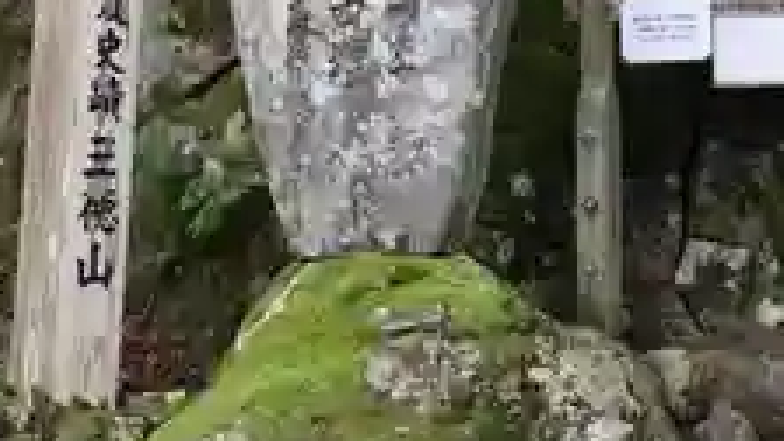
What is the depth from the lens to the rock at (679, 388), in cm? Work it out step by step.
Edge pixels: (660, 348), (695, 419)
True span parallel to the image plane ≈ 27.0 cm
Span in pixels = sqrt((695 - 660)^2 + (419 - 348)^2) = 79 px
Focal length ≈ 1930 px
Distance from the camera = focal length * true span / span in pixels = 1930 * 27.0 / 79 = 659.6 cm
